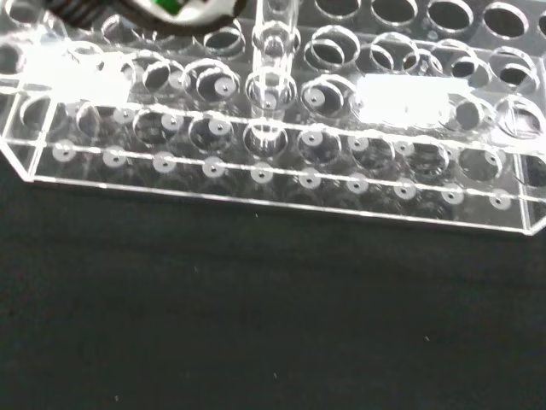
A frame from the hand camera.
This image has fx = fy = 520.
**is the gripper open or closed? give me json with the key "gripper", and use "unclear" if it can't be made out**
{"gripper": "unclear"}

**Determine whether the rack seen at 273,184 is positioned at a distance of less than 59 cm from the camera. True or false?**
True

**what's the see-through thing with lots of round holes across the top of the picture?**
a clear plastic test tube rack

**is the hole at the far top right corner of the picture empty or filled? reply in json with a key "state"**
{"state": "empty"}

